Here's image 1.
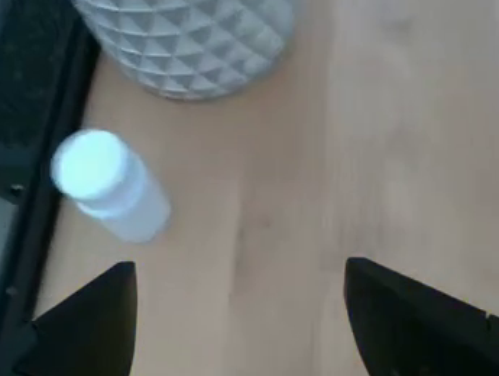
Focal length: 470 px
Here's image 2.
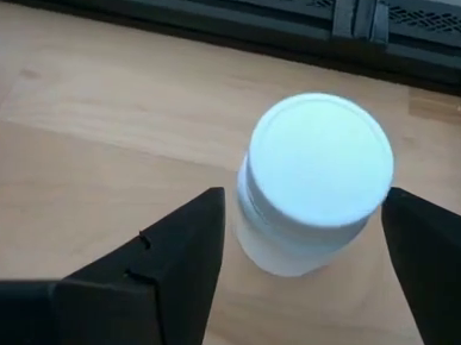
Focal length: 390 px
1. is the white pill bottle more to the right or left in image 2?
right
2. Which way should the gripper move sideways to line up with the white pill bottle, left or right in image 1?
left
